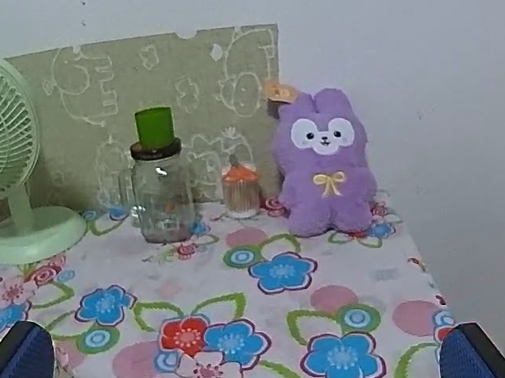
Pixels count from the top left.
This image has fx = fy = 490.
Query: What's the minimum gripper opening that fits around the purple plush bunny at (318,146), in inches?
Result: approx. 5.0 in
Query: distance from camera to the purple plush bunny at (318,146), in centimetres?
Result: approx. 68.7 cm
